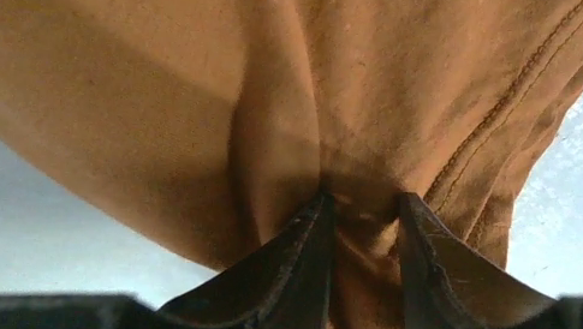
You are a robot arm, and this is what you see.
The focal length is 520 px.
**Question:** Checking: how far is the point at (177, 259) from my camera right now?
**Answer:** about 15.3 centimeters

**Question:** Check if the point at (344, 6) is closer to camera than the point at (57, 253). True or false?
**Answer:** true

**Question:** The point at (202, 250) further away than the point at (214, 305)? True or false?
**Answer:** true

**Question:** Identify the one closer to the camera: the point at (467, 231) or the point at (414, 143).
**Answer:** the point at (414, 143)

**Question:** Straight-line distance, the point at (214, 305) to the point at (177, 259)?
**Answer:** about 8.1 centimeters

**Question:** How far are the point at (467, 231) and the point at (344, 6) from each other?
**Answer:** about 8.6 centimeters

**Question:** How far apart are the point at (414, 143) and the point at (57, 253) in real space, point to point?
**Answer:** about 9.8 centimeters

